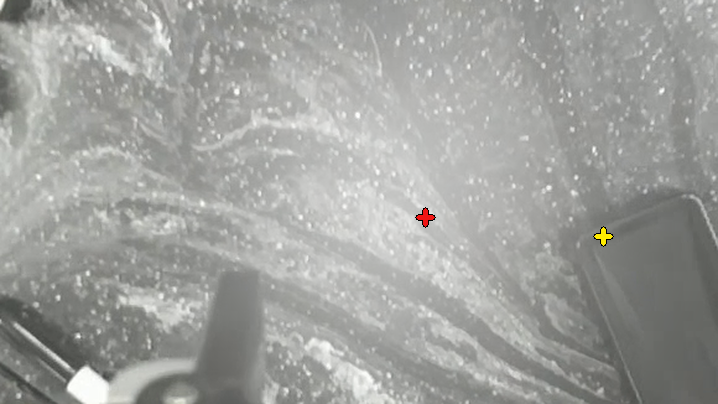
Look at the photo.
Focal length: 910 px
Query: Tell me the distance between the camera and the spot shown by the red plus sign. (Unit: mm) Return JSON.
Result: {"result_mm": 363}
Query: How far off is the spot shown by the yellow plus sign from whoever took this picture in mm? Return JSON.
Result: {"result_mm": 358}
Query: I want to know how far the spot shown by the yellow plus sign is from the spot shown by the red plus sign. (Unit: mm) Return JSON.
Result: {"result_mm": 70}
